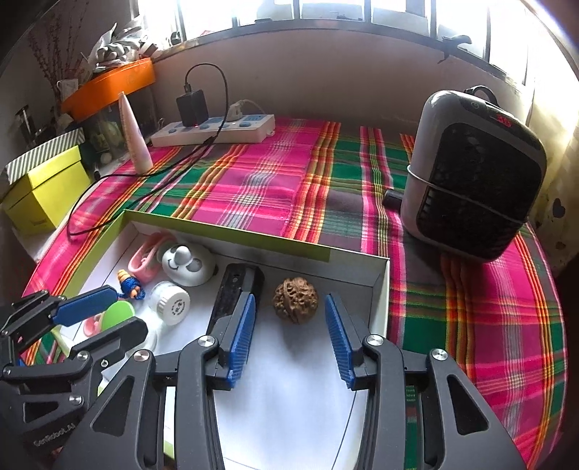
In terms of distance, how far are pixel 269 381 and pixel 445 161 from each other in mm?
181

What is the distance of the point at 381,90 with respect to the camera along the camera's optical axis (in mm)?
333

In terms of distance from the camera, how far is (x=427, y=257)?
165 mm

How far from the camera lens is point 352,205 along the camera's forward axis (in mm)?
207

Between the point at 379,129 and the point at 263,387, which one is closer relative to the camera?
the point at 263,387

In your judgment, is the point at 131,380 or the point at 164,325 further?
the point at 164,325

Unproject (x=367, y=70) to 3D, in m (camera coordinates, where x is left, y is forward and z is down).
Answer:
(-0.154, 0.313, -0.330)

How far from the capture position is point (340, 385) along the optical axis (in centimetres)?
11.0

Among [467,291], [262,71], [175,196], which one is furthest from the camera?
[262,71]

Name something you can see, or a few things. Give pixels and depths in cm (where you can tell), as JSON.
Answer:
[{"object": "yellow box", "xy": [47, 188]}, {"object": "power strip", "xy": [213, 132], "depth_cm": 32.2}, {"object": "brown walnut", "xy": [295, 298], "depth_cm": 12.6}, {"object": "pink tube", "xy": [135, 137], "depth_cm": 25.6}]

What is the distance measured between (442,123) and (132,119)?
1.221 ft

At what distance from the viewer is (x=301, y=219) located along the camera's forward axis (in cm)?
20.2

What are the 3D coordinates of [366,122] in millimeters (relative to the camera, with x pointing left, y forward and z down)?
(-157, 379, -241)

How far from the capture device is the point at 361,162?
26.8 cm

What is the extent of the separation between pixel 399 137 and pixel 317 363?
1.257 ft

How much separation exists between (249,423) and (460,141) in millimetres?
217

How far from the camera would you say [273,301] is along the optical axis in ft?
0.439

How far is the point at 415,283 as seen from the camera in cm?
15.2
